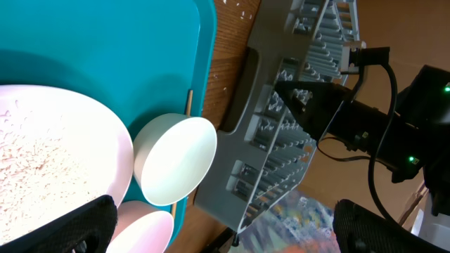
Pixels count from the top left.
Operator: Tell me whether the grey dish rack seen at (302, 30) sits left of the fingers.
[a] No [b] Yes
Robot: a
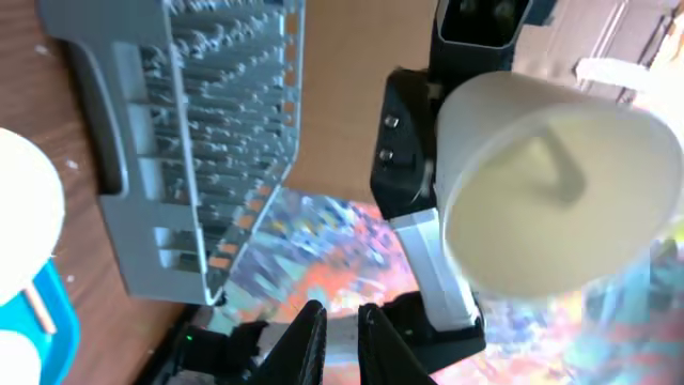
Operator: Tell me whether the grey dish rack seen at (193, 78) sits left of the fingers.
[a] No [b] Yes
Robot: b
